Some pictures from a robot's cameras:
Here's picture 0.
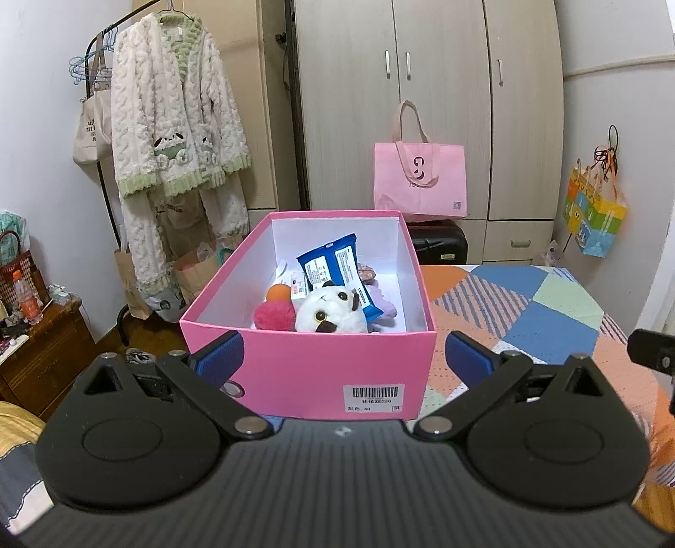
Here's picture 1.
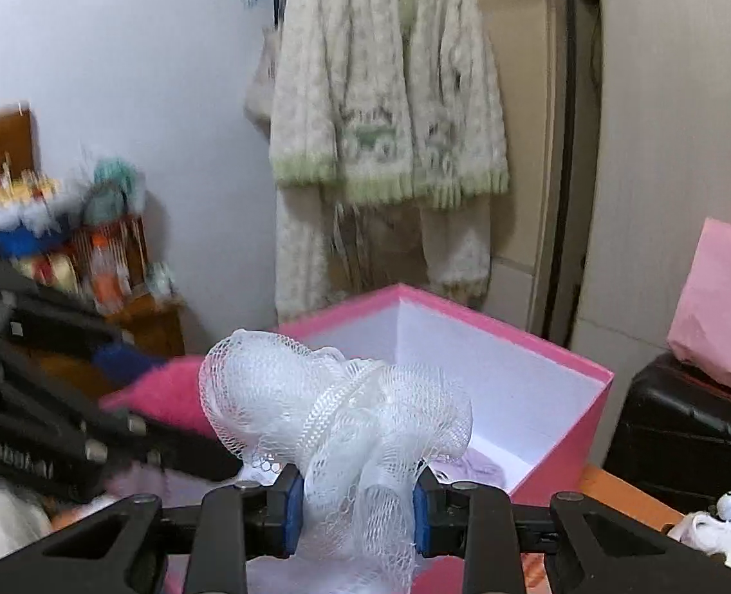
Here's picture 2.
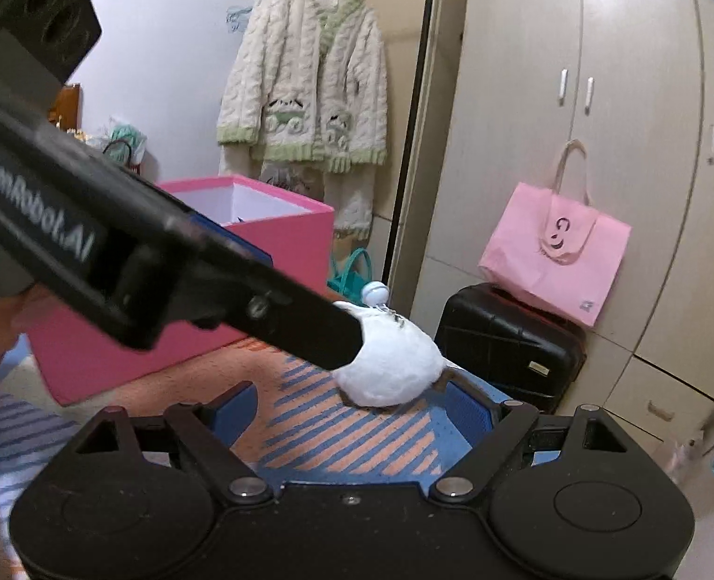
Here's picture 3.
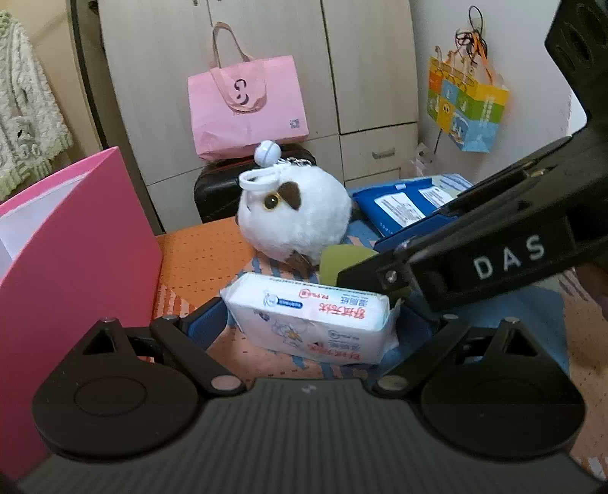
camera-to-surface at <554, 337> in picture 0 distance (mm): 336
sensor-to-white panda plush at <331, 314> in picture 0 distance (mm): 282
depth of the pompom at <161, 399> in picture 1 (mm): 173
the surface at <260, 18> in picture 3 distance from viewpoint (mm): 666
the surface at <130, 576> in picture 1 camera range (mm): 57
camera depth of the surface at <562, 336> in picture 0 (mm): 335
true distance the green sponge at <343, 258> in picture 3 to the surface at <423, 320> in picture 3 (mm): 64
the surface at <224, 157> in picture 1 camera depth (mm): 1431
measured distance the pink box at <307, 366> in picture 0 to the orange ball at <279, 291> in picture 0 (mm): 189
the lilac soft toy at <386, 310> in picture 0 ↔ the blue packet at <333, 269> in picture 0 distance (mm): 84
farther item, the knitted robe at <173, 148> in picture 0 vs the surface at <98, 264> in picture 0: surface at <98, 264> in picture 0
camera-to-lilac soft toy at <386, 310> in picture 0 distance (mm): 370
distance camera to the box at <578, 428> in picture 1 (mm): 254
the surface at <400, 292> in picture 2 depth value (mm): 1328
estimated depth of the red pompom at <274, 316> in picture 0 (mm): 366
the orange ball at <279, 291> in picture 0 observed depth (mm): 409
